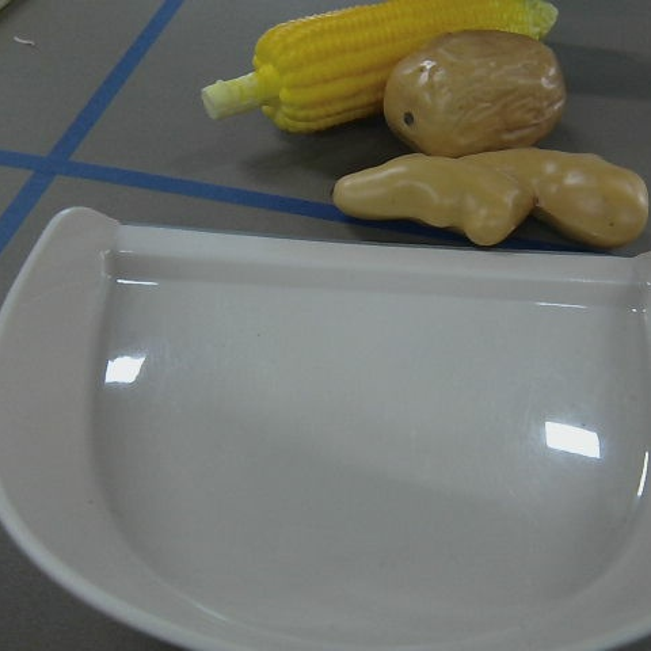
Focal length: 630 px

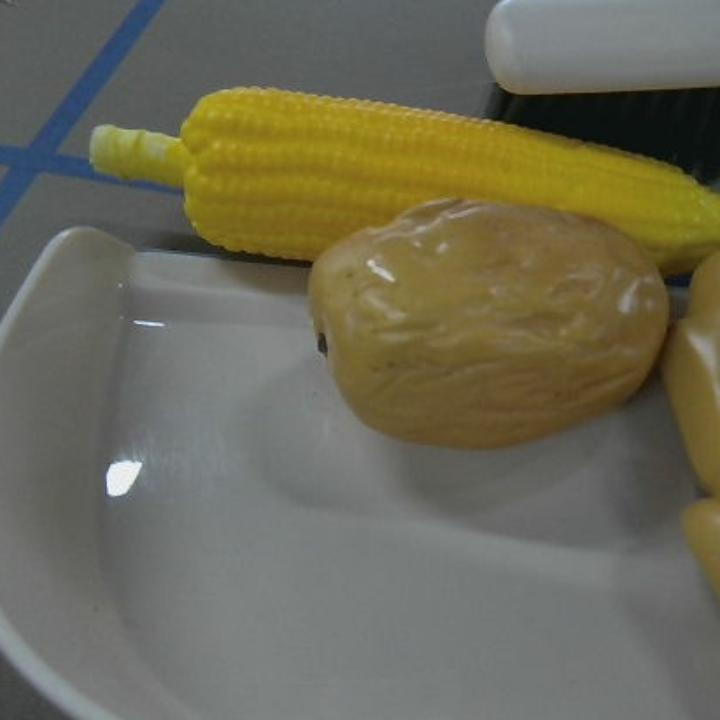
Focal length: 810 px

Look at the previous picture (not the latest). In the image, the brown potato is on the right.
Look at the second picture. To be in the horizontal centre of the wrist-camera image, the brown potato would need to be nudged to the left.
